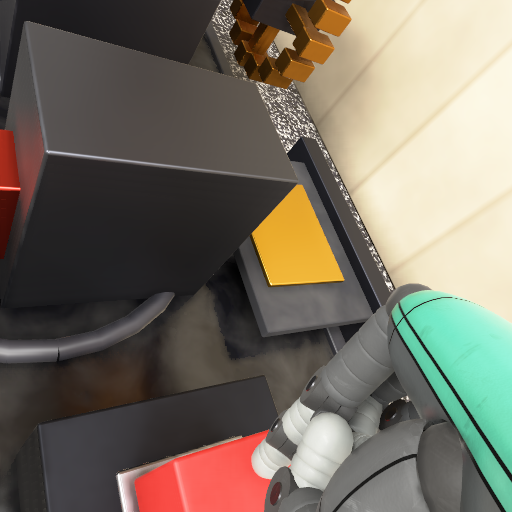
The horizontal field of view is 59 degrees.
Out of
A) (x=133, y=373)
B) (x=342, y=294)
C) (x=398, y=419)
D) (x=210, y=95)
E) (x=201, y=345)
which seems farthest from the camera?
(x=342, y=294)

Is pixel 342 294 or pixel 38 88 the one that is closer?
pixel 38 88

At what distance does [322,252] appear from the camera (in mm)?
452

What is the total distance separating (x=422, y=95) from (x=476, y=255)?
0.676ft

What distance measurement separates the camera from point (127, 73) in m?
0.25

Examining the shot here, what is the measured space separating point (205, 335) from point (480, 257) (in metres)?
0.32

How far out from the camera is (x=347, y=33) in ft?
2.12

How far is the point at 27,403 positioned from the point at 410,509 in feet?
0.88

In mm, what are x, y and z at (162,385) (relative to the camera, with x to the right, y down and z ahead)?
(-70, 97, 338)

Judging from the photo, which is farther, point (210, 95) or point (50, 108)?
point (210, 95)

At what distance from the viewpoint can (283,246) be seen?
0.43 metres

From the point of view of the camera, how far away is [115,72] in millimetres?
248

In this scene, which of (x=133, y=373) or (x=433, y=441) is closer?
(x=433, y=441)

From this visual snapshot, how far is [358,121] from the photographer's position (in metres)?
0.63

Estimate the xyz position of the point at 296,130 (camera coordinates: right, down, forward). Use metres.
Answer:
(0.060, -0.185, 0.663)

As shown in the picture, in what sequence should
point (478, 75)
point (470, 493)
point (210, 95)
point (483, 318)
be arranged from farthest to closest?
point (478, 75) > point (210, 95) > point (483, 318) > point (470, 493)

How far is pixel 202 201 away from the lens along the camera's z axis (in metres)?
0.27

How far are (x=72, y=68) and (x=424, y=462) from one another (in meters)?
0.24

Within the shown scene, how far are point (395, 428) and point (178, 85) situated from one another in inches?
9.33

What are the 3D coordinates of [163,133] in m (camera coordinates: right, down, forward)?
(-0.050, -0.066, 0.242)

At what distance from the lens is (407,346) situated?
0.372 feet

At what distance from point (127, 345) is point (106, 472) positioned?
12.7 cm

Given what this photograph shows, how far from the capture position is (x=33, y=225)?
9.38 inches
